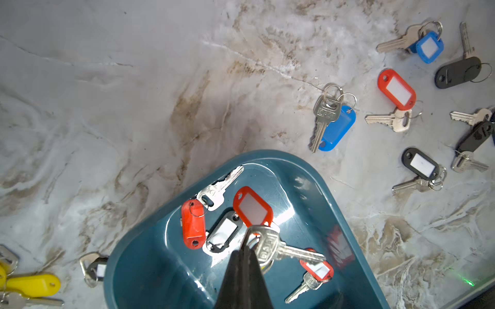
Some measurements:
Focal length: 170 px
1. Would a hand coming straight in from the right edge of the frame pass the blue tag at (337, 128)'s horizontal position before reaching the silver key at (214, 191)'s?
Yes
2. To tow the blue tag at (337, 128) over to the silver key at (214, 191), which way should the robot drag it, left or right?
Left
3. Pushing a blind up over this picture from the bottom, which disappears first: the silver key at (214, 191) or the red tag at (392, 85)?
The silver key
